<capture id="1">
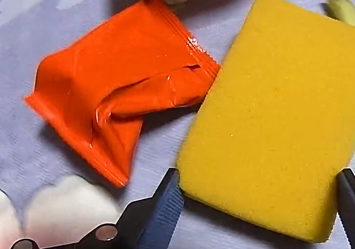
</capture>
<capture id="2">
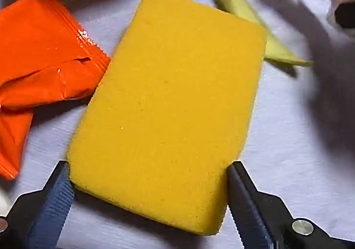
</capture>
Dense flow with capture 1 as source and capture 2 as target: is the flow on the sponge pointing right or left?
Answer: left
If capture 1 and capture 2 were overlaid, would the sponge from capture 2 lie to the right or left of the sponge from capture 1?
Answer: left
